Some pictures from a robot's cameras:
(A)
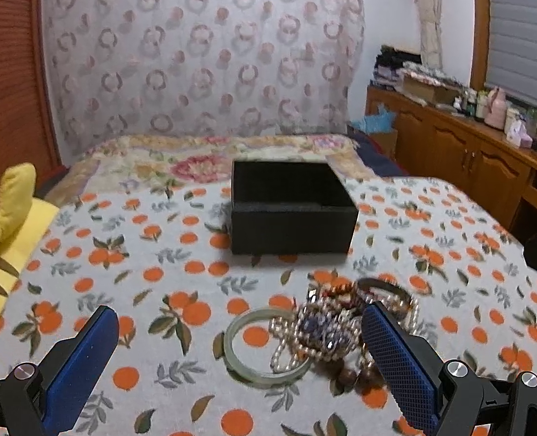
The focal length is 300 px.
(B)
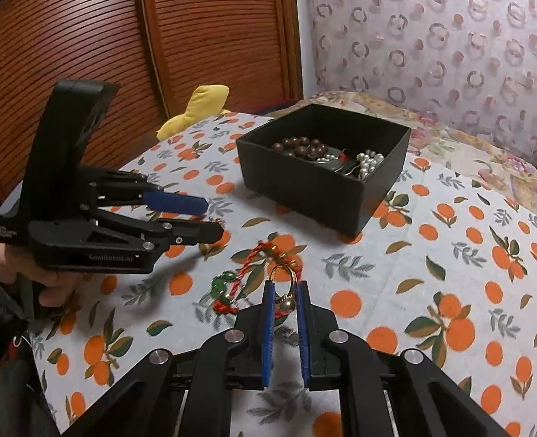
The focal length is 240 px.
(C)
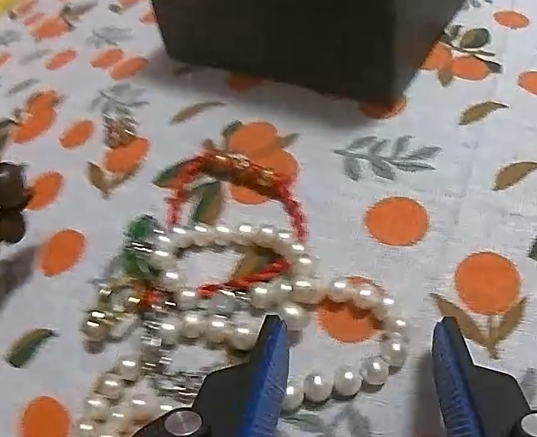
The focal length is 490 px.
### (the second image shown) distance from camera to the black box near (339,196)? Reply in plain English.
Estimated at 0.17 m.

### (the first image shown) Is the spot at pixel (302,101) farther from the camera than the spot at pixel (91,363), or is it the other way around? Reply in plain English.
The spot at pixel (302,101), I'd say.

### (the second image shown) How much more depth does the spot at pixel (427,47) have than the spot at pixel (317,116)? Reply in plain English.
Roughly 0.91 m farther from the camera.

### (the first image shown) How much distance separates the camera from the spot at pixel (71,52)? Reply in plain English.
I'd say 1.54 m.

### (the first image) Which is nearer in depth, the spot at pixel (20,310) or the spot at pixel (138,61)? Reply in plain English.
The spot at pixel (20,310).

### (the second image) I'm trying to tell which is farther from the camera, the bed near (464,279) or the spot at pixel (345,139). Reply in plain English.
the spot at pixel (345,139)

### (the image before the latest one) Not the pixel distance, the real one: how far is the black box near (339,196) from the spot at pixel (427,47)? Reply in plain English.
Best guess: 1.98 m.

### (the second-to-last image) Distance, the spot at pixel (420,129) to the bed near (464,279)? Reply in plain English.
Around 1.11 m.

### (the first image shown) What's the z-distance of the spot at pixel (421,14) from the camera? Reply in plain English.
Close to 1.68 m.

